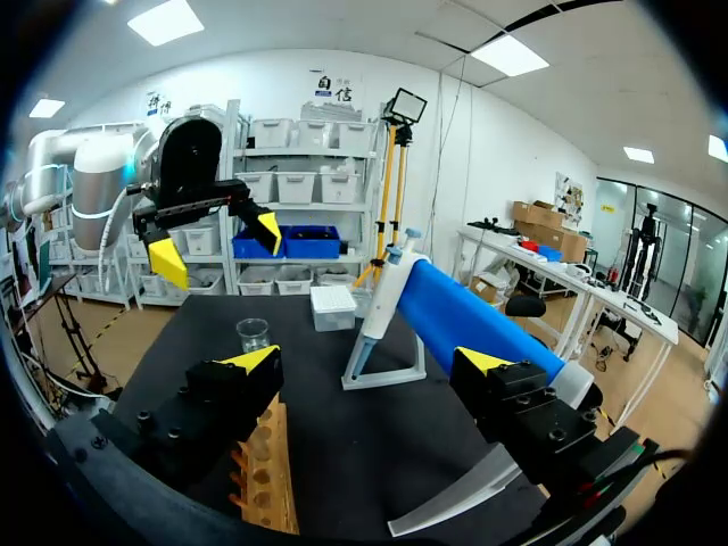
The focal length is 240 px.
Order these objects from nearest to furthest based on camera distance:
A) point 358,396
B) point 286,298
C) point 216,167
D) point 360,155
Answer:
point 216,167 < point 358,396 < point 286,298 < point 360,155

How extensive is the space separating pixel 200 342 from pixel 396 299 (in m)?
0.484

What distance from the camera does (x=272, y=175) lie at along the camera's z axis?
5.105ft

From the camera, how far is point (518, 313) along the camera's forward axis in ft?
4.042

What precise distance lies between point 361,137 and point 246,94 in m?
1.348

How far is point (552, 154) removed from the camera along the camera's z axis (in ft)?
9.047

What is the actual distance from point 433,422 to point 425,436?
0.034m

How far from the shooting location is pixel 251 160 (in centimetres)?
185.0

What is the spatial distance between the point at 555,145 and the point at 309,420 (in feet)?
15.188

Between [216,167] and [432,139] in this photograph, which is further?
[432,139]

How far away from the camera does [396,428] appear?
32.1cm

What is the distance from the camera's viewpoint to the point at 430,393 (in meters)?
0.397

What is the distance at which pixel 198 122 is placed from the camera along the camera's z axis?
151 mm

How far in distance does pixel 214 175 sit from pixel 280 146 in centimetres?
161.3

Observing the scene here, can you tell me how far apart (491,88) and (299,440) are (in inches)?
137.84

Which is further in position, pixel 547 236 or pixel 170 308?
pixel 547 236

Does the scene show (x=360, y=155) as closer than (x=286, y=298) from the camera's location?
No

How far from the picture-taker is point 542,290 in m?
2.383

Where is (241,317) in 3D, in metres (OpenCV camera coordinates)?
(-0.349, 0.142, 0.582)

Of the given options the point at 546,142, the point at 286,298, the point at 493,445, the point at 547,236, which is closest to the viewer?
the point at 493,445

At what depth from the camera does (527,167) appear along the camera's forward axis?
8.898ft

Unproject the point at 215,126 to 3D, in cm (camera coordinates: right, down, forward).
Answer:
(-15.3, -13.8, 17.2)

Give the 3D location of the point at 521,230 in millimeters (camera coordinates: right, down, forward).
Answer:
(2073, -486, 2765)
